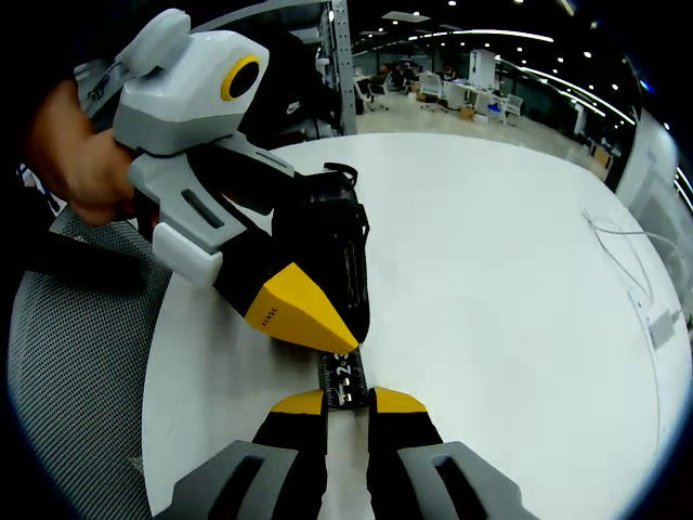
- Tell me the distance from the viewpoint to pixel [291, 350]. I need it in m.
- That's 0.147 m.
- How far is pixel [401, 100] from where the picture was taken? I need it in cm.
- It's roughly 333.3 cm from the lens.
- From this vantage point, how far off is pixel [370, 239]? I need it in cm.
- It's 19.7 cm away.
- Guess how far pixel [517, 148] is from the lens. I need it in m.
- I'd say 0.370 m.
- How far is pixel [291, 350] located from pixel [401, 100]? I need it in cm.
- It's about 474.8 cm.
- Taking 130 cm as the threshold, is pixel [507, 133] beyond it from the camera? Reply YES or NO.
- YES.
